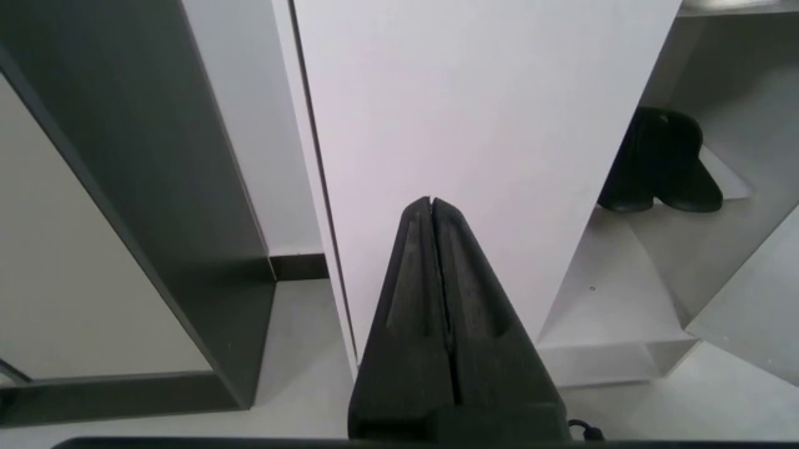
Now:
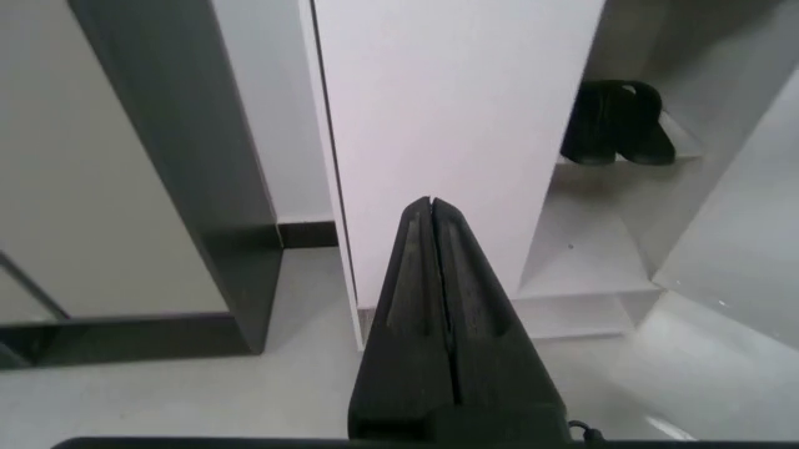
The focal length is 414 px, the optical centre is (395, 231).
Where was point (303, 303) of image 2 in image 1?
[298, 345]
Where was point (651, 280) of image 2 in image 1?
[684, 328]
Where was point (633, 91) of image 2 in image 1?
[666, 122]
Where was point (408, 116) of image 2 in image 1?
[419, 174]
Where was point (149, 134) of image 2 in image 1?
[104, 194]
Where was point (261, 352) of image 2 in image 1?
[251, 406]
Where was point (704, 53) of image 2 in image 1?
[755, 81]
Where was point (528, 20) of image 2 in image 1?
[572, 64]
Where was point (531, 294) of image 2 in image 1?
[550, 345]
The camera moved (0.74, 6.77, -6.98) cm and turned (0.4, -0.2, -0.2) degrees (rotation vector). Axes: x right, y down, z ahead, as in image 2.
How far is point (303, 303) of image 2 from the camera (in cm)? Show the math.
Same point in image 1: (298, 345)
Lens distortion: small
Corrected for the turn = (298, 345) rotated by (-0.4, 0.2, 0.2) degrees = (299, 348)
Shift in y = 348 − 303 = 45 px
Pixels from centre = 348 − 231 = 117 px
Depth = (focal length × move down − pixels from centre × move ahead) / shift = (414 × 6.77 − 117 × (-6.98)) / 45 = (2802.78 − (-816.66)) / 45 = 3619.44 / 45 = 80.4 cm
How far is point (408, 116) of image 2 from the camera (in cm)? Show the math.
Same point in image 1: (419, 174)
Lens distortion: small
Corrected for the turn = (419, 174) rotated by (-0.4, 0.2, 0.2) degrees = (421, 177)
Shift in y = 177 − 116 = 61 px
Pixels from centre = 177 − 231 = -54 px
Depth = (focal length × move down − pixels from centre × move ahead) / shift = (414 × 6.77 − (-54) × (-6.98)) / 61 = (2802.78 − 376.92) / 61 = 2425.86 / 61 = 39.8 cm
